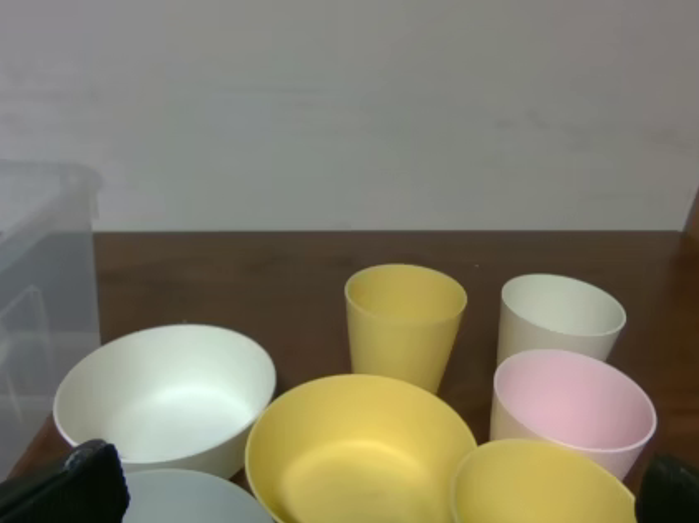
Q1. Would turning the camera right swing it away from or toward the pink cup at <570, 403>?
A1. toward

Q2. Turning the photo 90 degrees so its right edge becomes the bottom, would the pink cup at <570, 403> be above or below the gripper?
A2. below

